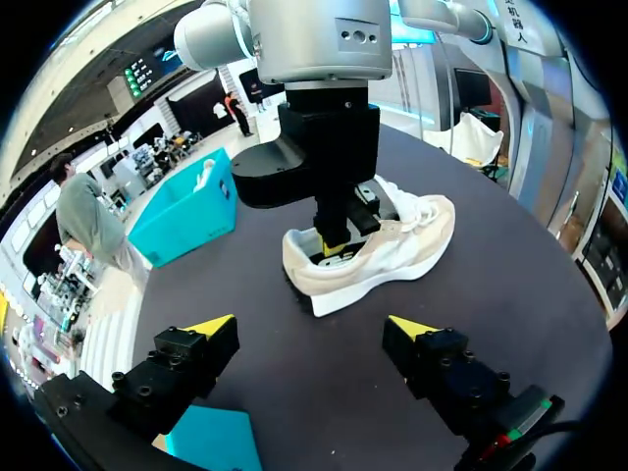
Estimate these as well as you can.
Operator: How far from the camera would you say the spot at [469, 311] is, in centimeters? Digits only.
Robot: 21.3
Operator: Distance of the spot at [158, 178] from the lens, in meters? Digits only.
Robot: 4.919
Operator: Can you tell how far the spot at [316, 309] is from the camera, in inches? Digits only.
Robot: 10.8
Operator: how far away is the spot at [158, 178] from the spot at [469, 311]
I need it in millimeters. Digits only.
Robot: 7120
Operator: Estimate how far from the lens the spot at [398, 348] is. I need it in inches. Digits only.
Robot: 3.4
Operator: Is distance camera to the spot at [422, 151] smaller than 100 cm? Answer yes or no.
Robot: Yes.
